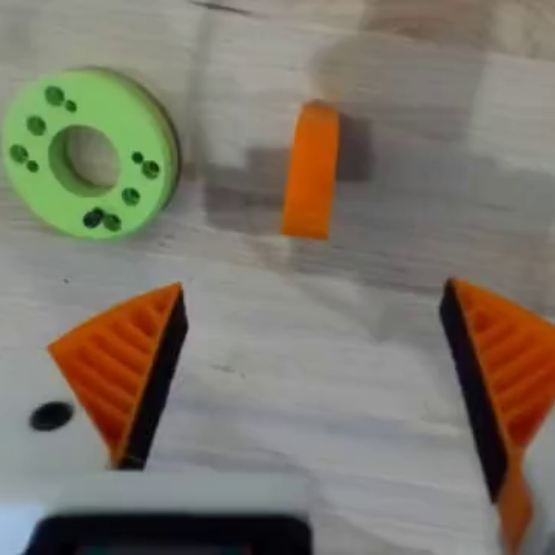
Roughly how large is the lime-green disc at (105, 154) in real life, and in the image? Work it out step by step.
Actual size ≈ 9.1 cm
Endpoints: (3, 154), (178, 154)
Apparent size = 178 - 3 = 175 px
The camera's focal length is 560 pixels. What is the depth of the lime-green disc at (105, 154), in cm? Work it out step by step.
Distance = focal length × actual size / apparent size = 560 × 9.1 / 175 = 29.1 cm
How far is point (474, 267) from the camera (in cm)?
32.8
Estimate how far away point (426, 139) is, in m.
0.300
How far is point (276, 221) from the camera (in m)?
0.323
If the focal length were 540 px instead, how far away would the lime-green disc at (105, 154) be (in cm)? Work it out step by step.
Distance = focal length × actual size / apparent size = 540 × 9.1 / 175 = 28.1 cm
